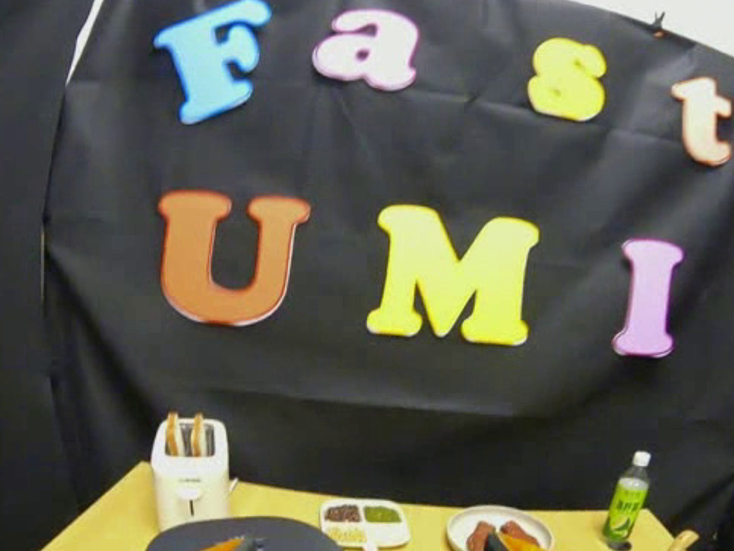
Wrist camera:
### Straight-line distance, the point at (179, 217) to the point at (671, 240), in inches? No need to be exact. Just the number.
41

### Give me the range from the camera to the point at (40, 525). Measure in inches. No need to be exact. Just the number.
30

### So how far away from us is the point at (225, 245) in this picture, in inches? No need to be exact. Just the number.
37

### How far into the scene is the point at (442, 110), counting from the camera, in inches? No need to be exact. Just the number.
37

